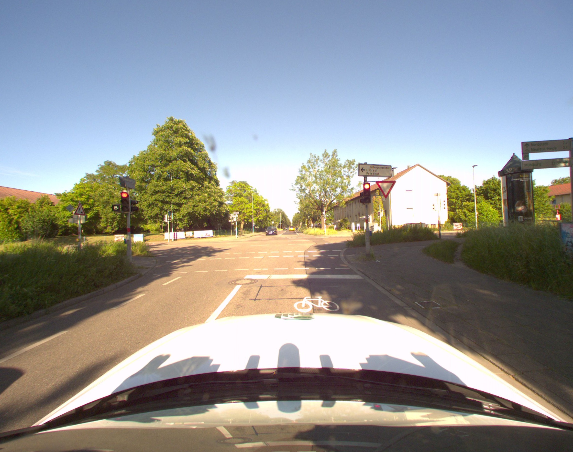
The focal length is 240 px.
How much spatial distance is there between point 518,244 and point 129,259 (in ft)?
38.1

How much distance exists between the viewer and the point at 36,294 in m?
4.70

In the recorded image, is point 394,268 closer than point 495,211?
Yes

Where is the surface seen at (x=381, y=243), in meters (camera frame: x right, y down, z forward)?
(5.62, 1.00, 13.97)

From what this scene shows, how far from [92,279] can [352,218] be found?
2091 inches

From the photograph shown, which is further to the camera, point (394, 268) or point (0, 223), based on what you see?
point (0, 223)

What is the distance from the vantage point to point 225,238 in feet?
107

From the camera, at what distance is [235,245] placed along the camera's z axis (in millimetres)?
19335

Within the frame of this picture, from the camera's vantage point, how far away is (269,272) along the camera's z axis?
7609mm

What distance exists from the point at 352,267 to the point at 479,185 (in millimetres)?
41501

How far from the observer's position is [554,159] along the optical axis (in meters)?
5.07

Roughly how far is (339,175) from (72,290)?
105ft

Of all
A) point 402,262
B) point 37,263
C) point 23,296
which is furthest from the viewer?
point 402,262

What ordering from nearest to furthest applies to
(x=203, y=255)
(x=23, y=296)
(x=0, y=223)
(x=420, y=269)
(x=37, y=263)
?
(x=23, y=296)
(x=37, y=263)
(x=420, y=269)
(x=203, y=255)
(x=0, y=223)

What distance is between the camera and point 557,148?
5068 millimetres

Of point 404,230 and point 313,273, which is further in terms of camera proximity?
point 404,230

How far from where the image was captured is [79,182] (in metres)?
39.2

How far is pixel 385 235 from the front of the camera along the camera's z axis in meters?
14.4

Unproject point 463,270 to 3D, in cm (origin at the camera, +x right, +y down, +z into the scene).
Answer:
(497, 124, 658)

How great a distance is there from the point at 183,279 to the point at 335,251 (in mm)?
7937

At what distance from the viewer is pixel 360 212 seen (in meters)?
49.6

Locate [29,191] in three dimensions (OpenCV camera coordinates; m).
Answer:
(-51.86, -6.86, 48.73)

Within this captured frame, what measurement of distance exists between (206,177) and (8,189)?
135 feet
